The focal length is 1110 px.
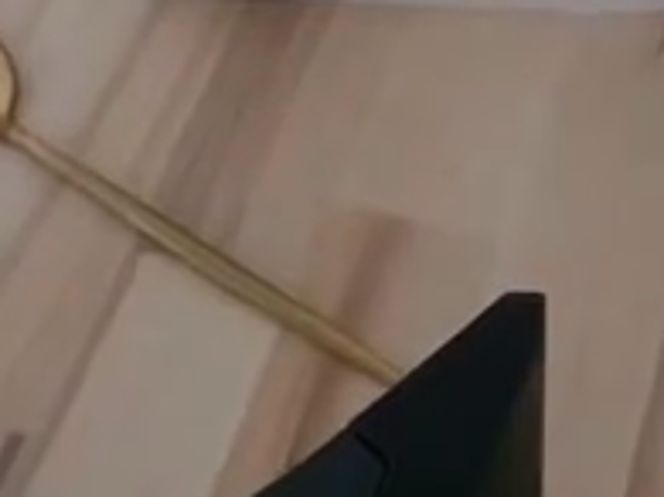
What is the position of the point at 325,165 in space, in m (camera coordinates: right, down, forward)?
(-0.001, -0.022, 0.299)

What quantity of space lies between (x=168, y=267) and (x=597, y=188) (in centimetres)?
11.1

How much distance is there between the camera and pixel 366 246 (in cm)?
28.7

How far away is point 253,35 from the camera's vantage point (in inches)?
12.59

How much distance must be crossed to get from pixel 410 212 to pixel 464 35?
55 mm

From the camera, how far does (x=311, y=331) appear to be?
280mm

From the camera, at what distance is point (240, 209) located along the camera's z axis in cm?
29.9

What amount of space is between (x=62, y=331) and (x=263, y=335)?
0.05 meters

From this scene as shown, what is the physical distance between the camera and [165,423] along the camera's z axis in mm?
281

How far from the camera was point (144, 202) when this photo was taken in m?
0.30

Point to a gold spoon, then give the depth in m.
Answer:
(97, 175), 0.309 m

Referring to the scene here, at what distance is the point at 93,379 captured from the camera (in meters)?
0.29

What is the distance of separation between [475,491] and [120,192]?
0.25m

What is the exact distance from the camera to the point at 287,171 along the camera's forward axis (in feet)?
0.98

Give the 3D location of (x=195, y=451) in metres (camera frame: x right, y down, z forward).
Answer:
(-0.030, 0.047, 0.277)
